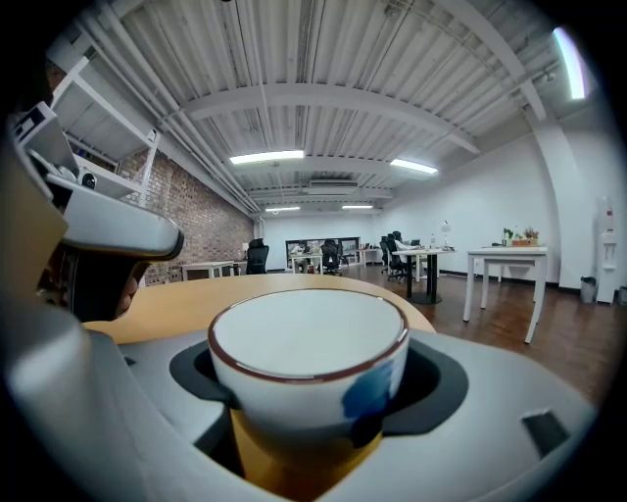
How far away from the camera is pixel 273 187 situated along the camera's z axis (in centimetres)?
398.0

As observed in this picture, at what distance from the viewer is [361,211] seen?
14.462ft

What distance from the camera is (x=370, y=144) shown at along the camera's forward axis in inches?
92.25

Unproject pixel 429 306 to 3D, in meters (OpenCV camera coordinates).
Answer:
(1.364, 0.663, 1.431)

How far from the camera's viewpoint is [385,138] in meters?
2.140

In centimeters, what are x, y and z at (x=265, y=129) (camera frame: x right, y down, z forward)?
(-74.9, -187.0, 186.0)

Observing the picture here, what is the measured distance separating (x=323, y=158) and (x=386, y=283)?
9.247ft

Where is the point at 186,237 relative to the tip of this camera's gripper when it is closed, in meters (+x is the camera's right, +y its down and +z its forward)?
(-1.969, -0.250, 1.762)

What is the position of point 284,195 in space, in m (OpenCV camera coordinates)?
(-0.846, -1.561, 4.019)

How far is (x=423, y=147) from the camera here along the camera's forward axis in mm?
2224

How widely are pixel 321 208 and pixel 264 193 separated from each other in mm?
1757

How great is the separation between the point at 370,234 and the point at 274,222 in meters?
3.055

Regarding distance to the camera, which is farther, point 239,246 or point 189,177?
point 239,246

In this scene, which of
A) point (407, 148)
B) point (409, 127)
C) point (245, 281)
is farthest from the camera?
point (407, 148)

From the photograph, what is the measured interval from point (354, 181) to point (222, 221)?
3414 millimetres

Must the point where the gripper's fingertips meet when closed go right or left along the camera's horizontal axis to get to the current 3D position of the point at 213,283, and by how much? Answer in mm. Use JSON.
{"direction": "left", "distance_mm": 475}

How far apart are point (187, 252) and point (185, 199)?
32.51 inches

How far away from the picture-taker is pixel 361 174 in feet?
11.357

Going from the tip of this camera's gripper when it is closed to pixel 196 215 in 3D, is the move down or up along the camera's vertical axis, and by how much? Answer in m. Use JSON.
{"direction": "up", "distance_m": 0.656}

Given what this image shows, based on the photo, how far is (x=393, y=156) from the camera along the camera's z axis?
267.6 centimetres

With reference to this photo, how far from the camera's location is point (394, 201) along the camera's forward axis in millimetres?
4193

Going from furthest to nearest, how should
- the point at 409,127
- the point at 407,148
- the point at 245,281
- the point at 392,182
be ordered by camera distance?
the point at 392,182, the point at 407,148, the point at 409,127, the point at 245,281

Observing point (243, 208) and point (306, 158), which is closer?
point (306, 158)

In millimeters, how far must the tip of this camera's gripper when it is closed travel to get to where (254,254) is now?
2494

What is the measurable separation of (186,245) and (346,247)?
3938mm

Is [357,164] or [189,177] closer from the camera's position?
[189,177]

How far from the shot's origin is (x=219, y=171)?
7.422 feet
